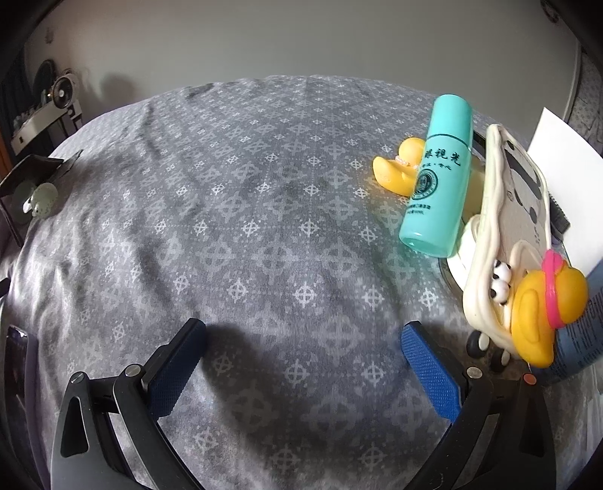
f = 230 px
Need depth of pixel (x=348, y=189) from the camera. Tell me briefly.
16.6 centimetres or so.
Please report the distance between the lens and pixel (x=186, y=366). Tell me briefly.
Around 8.7 centimetres.
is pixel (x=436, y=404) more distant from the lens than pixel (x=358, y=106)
Nope
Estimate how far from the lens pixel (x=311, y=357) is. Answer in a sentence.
It's 10.8 centimetres away.
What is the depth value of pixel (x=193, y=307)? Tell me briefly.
Roughly 11.9 centimetres from the viewpoint.
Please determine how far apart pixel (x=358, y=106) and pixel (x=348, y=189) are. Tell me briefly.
About 17.9 centimetres, straight-line.
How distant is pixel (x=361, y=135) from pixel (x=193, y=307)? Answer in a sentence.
They're about 22.1 centimetres apart.
